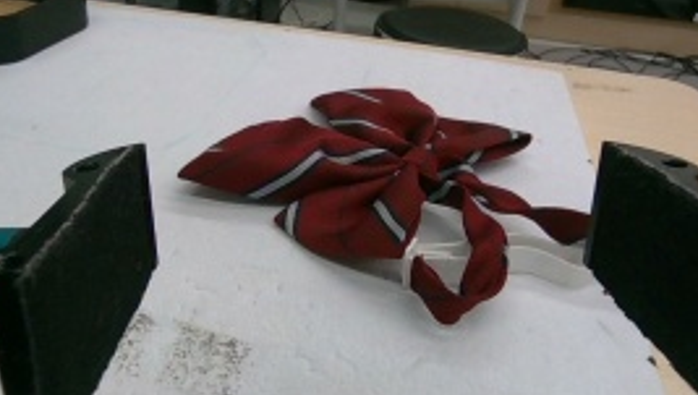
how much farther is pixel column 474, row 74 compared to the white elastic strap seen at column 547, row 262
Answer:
164 millimeters
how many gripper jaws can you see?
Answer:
two
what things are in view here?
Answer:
a red striped bow with a white strap on a white board, two black gripper jaws, a dark stool and some cables in the background.
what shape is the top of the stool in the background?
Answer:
round
